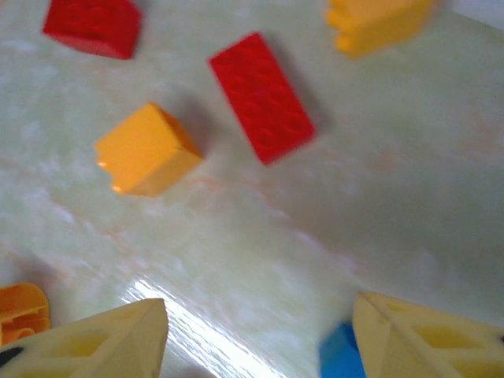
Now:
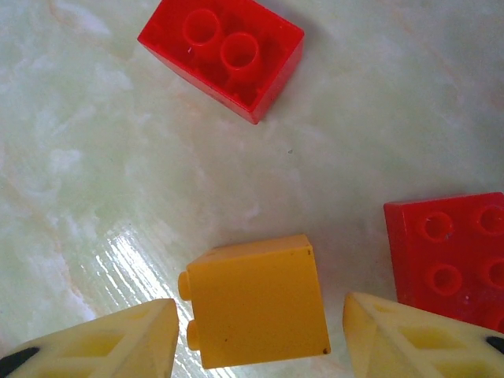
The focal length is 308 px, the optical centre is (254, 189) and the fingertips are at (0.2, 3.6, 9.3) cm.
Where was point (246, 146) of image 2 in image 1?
[131, 78]
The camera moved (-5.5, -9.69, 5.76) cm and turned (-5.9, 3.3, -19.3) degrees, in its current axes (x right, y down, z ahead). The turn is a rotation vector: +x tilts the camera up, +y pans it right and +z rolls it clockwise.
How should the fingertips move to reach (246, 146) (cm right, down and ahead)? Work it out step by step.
In image 1: (131, 78)
Lens distortion: small
Without the rotation = (131, 78) rotated by (5.9, -3.3, 19.3) degrees = (156, -3)
Parallax in y = -3 - 146 = -149 px
Pixels from centre = -3 - 189 = -192 px
Depth = (focal length · move down - pixels from centre · move ahead) / parallax = (308 · (-9.69) - (-192) · 5.76) / (-149) = (-2984.52 - (-1105.92)) / (-149) = -1878.6 / (-149) = 12.6 cm
Right of the camera = (x - centre x) · depth / focal length = (246 - 254) · 12.6 / 308 = -0.3 cm
Down from the camera = (y - centre y) · depth / focal length = (146 - 189) · 12.6 / 308 = -1.8 cm
From the fingertips = (right, down, depth) - fingertips = (-0.3, -1.8, 12.6) - (0.2, 3.6, 9.3) = (-0.5, -5.4, 3.3) cm
If I closed now, would that point be between the fingertips? no
